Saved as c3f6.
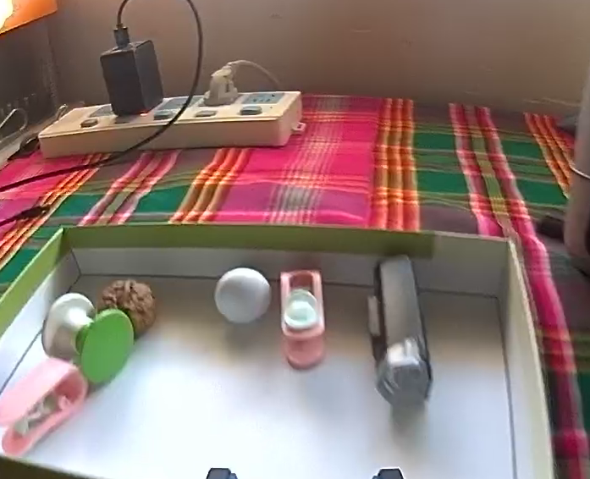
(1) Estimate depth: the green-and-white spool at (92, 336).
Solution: 0.208 metres
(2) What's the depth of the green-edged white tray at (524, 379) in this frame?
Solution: 0.180 metres
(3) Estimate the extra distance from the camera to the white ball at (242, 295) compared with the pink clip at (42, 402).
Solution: 0.044 metres
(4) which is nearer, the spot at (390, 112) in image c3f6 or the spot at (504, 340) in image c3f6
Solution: the spot at (504, 340) in image c3f6
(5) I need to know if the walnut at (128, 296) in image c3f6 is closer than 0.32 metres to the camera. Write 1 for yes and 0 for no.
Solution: 1
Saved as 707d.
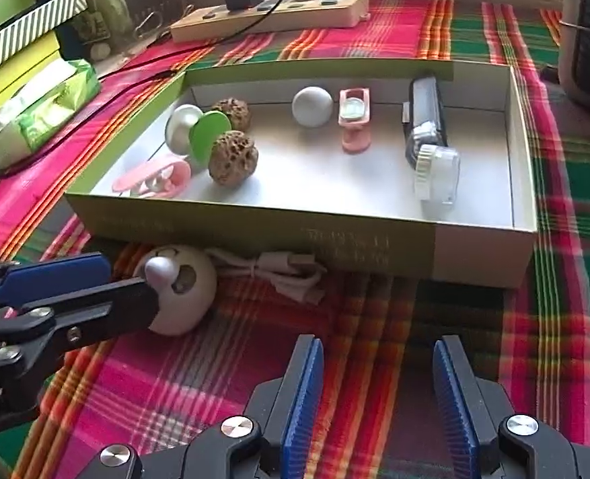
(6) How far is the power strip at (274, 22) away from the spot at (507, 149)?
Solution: 0.333 metres
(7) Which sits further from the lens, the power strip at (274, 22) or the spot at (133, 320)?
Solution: the power strip at (274, 22)
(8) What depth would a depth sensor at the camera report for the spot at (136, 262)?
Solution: 0.213 metres
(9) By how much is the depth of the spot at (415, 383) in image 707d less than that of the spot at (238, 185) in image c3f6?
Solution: 0.226 metres
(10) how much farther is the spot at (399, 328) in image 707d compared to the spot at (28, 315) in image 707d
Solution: 0.046 metres
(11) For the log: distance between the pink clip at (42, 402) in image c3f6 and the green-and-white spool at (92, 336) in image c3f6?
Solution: 0.036 metres
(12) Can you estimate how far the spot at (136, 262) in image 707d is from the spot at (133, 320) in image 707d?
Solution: 0.077 metres
